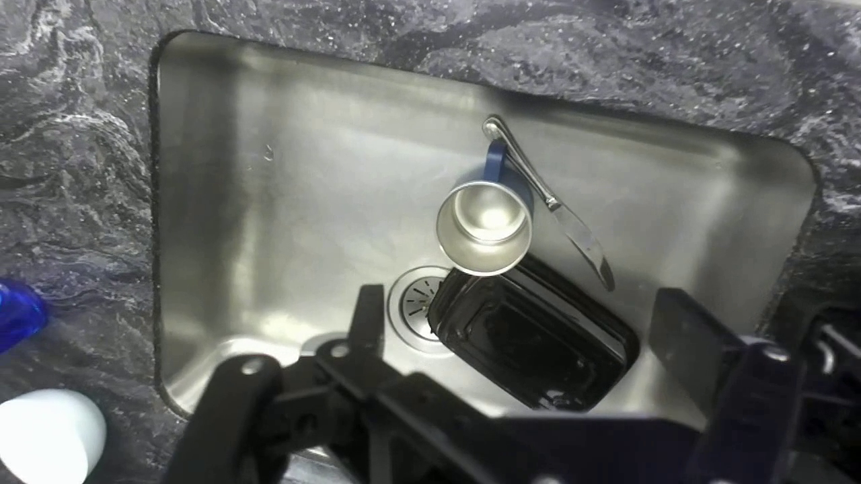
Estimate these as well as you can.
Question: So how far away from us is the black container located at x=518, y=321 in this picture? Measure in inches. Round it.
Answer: around 21 in

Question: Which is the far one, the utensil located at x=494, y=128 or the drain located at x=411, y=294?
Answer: the drain

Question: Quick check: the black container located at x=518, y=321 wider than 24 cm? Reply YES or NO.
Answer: NO

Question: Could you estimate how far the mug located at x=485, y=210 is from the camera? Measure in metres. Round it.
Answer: around 0.54 m

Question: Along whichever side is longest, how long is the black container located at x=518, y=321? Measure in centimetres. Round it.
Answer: around 21 cm

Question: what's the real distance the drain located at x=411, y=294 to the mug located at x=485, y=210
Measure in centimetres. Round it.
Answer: around 14 cm

